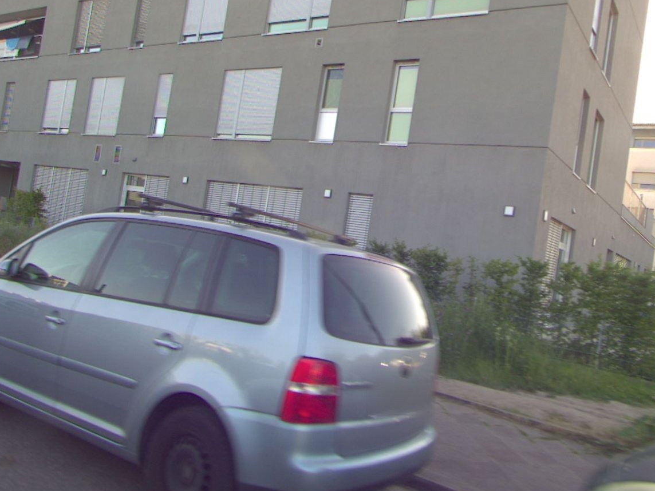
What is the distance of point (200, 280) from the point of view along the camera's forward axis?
10.3 ft

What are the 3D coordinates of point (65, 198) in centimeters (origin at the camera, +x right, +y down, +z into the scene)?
(-1158, -204, 2664)

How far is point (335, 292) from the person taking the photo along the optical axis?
2938mm

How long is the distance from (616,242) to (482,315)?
668 inches

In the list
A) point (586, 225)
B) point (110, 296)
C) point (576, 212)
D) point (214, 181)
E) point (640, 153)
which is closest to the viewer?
point (110, 296)

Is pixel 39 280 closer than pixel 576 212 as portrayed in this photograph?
Yes

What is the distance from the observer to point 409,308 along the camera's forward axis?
3526mm

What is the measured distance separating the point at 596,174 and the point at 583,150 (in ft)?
7.63

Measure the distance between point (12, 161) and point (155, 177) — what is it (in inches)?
436

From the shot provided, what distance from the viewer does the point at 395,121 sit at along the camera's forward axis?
55.1 ft

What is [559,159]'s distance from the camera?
14.6 metres

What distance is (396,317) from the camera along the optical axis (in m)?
3.31

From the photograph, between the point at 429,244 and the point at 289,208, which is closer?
the point at 429,244

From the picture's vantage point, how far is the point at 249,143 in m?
19.9

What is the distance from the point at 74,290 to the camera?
384 cm

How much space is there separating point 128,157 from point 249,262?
22.5 meters

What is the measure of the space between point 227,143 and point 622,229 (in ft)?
54.9

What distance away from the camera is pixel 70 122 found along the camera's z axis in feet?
88.2

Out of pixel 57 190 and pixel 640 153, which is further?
pixel 640 153

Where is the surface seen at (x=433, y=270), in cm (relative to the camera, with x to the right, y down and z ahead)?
(232, 52, 1218)

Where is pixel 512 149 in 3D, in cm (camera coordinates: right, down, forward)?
(479, -239, 1419)

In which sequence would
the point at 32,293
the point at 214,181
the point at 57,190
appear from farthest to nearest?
1. the point at 57,190
2. the point at 214,181
3. the point at 32,293

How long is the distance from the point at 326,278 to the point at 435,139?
13305mm
